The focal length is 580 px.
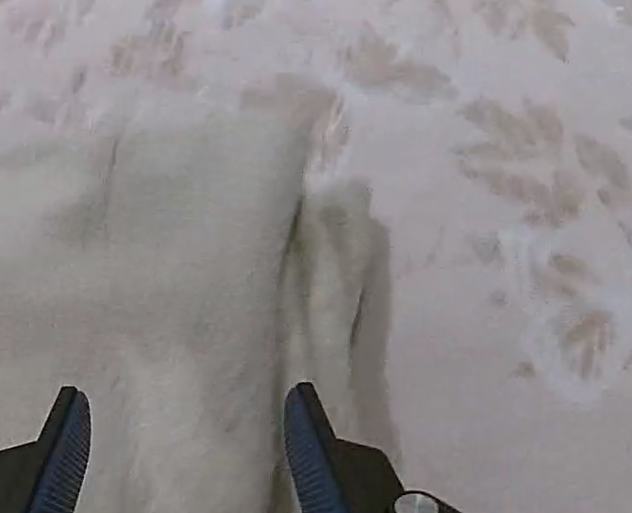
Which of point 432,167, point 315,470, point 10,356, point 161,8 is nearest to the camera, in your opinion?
point 315,470

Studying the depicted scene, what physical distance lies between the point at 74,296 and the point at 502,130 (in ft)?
0.78

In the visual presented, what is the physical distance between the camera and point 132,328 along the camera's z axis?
17.6cm

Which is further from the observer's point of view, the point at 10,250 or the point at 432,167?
the point at 432,167

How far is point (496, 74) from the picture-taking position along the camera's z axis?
0.34 metres

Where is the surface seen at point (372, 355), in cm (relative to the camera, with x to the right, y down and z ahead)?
(2.3, 4.0, 23.3)

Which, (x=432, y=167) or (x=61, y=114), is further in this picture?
(x=61, y=114)

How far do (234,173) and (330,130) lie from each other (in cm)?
12.3

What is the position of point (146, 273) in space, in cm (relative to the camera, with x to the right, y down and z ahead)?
(-5.7, 0.6, 19.2)

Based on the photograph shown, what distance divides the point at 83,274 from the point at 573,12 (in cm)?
38.4

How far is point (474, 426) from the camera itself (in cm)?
20.9

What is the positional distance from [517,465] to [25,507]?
0.18 metres

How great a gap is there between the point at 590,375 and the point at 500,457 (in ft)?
0.17

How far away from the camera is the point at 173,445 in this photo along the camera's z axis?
143 mm

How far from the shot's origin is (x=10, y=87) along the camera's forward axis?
419 millimetres

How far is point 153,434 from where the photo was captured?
14.6 centimetres

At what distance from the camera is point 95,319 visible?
18.2 centimetres

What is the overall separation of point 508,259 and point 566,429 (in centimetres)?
8.2

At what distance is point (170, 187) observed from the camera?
22.1 centimetres

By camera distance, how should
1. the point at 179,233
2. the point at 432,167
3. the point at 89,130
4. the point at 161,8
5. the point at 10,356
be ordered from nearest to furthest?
the point at 10,356, the point at 179,233, the point at 432,167, the point at 89,130, the point at 161,8

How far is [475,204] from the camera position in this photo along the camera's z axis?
0.28m

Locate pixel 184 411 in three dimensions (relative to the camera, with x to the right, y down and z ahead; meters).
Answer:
(-0.034, 0.042, 0.149)

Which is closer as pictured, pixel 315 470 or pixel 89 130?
pixel 315 470
